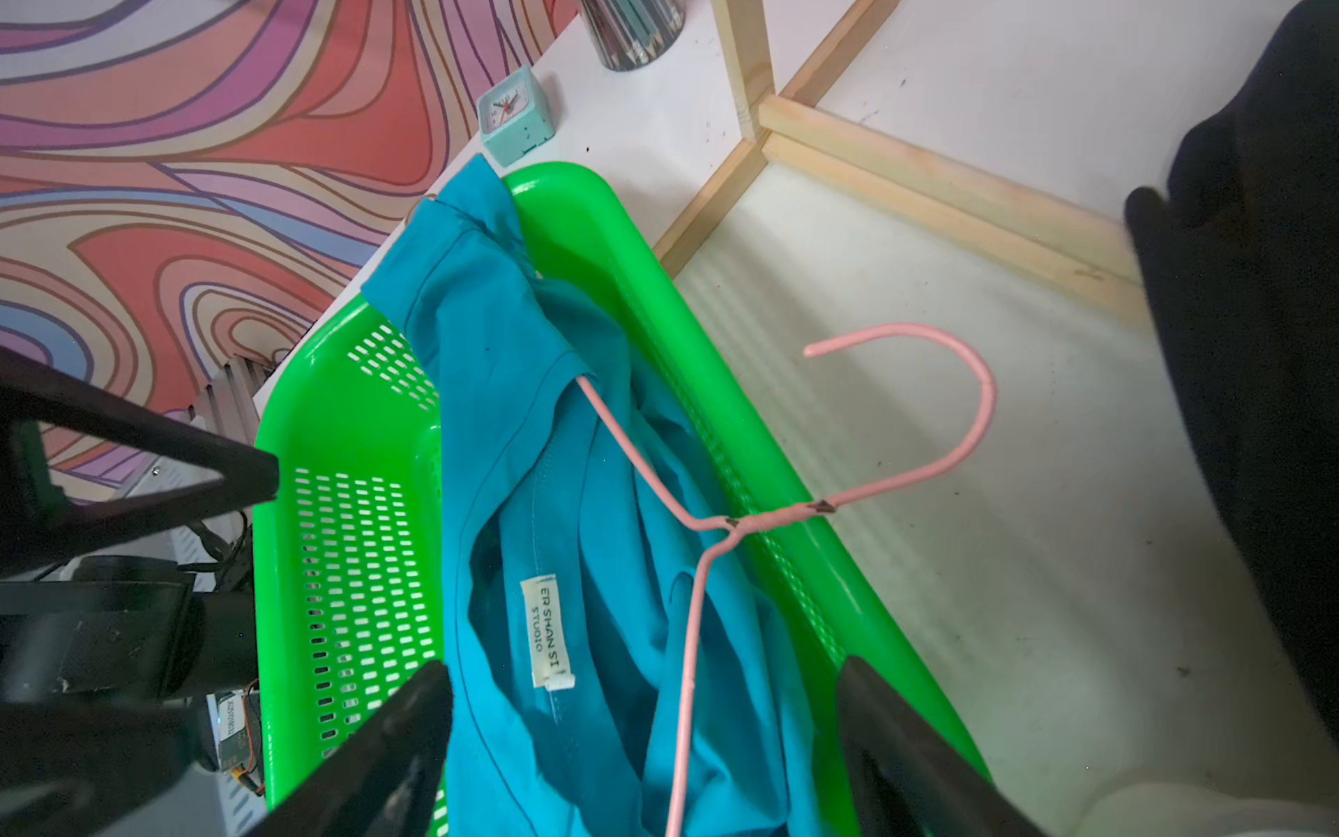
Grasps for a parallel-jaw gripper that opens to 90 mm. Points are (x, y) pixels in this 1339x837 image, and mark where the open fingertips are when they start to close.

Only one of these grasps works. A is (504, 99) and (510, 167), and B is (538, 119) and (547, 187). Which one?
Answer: A

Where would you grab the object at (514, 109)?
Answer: [[487, 158], [561, 116]]

